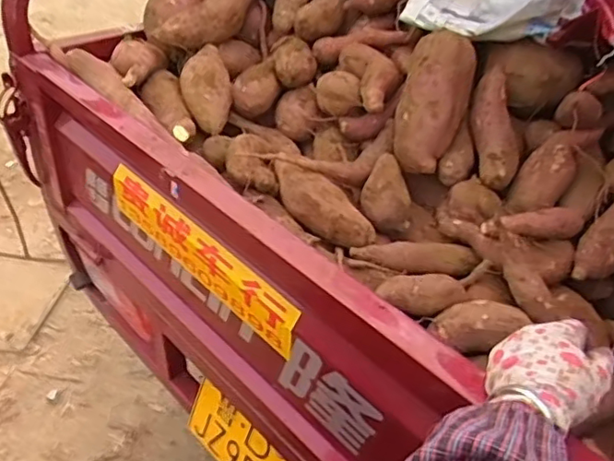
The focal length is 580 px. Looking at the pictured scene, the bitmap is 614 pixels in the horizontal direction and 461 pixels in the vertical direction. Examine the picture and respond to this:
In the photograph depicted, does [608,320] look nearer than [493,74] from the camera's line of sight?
Yes

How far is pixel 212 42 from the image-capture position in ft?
3.65

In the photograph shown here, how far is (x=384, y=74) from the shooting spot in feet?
3.02

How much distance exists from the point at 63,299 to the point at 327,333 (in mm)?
1643

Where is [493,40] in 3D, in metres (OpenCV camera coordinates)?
(0.300, -0.306, 0.933)

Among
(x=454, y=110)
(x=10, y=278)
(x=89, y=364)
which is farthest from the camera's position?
(x=10, y=278)

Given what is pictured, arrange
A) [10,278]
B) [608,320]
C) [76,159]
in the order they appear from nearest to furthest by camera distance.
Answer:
1. [608,320]
2. [76,159]
3. [10,278]

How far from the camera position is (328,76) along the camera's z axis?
981mm

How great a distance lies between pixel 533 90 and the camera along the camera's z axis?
2.868 ft

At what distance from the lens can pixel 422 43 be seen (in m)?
0.84

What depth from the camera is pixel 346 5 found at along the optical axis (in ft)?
3.88

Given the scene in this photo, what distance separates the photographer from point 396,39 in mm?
1066

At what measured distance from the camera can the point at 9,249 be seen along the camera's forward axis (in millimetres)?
2331

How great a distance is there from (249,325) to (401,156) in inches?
13.22

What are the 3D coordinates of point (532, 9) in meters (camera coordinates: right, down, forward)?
(0.322, -0.316, 0.829)

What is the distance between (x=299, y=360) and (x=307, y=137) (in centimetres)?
45.0

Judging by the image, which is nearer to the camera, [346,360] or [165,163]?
[346,360]

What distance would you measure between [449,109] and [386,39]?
30.4 centimetres

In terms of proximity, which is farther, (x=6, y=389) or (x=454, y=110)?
(x=6, y=389)

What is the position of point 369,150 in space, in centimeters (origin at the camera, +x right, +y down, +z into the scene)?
(9.6, -12.3, 89.6)

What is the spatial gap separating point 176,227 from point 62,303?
1.38 metres

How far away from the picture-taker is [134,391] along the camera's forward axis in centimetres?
170.5

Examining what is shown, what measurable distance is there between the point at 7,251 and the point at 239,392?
184.3cm
